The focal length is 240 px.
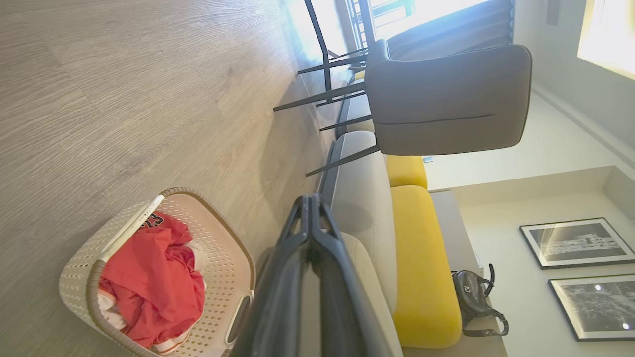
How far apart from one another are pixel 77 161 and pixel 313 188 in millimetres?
1049

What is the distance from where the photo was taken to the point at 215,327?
1.527 feet

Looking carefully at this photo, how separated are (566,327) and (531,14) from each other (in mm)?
3665

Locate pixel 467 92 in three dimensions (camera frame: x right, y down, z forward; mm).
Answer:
(527, -269, 831)

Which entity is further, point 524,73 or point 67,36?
point 524,73

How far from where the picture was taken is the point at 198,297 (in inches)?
19.34

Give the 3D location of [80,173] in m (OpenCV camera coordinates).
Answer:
(-0.399, 0.007, 0.393)

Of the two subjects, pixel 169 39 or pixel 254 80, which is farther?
pixel 254 80

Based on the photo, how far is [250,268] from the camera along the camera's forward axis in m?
0.535

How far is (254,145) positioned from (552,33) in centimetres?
397.0

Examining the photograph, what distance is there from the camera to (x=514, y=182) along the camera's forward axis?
2383 millimetres

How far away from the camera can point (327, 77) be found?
5.566 ft

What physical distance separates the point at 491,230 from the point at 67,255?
2996mm

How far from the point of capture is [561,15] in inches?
101.01

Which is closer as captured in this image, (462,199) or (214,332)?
(214,332)

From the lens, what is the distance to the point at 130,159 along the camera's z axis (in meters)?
0.478

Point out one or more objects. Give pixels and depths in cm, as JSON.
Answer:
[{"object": "dark handbag", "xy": [476, 302], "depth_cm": 163.0}, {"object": "grey upholstered chair", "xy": [446, 99], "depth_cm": 87.3}]

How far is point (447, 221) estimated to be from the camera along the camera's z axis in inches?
88.54
